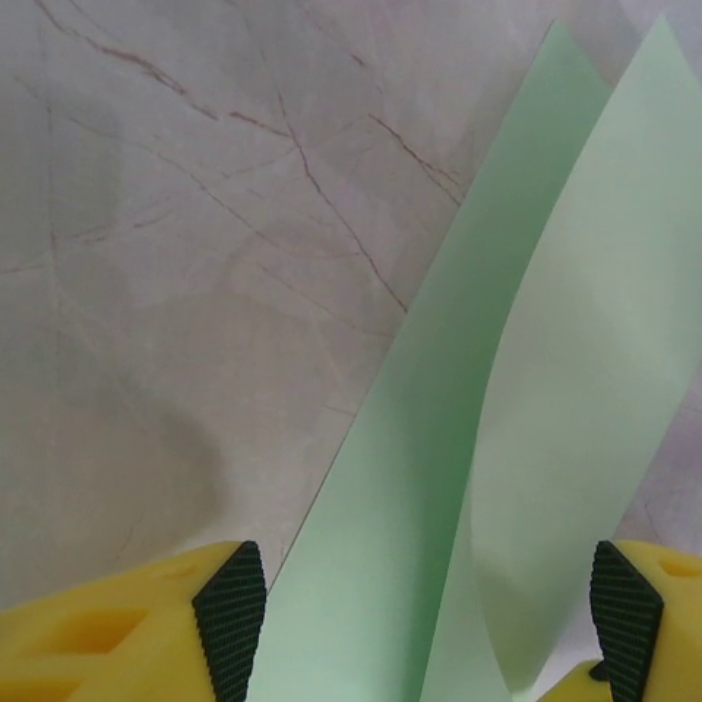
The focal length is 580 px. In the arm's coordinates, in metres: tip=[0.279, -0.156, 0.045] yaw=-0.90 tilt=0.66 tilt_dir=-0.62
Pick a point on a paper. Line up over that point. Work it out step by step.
Paper: at (353, 603)
Going straight down, the gripper lands at: (340, 498)
Gap right in the image ≈ 0.002 m
Gap up in the image ≈ -0.027 m
Image right, in the arm's axes = (cos(yaw), sin(yaw)) = (cos(-0.90), sin(-0.90)) = (0.622, -0.783)
Image up, in the arm's axes = (-sin(yaw), cos(yaw)) = (0.783, 0.622)
Move = gap right × image right + gap up × image up = 0.002 × (0.622, -0.783) + (-0.027) × (0.783, 0.622) = (-0.020, -0.018) m
Target = tip + move = (0.279, -0.156) + (-0.020, -0.018) = (0.259, -0.174) m
Length of the move = √((-0.020)² + (-0.018)²) = 0.027 m
Lined up before the move (within 0.02 m)? 0.027 ≥ 0.02, so no
